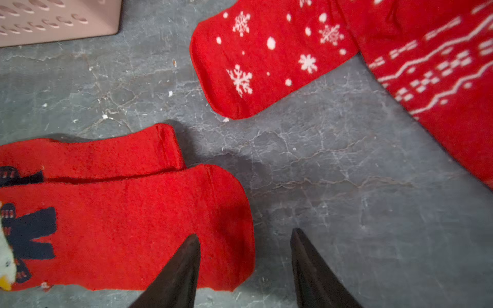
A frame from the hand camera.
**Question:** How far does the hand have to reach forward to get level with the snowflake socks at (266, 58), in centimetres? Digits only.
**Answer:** 8.0

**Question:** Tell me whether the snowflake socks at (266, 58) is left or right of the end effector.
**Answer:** right

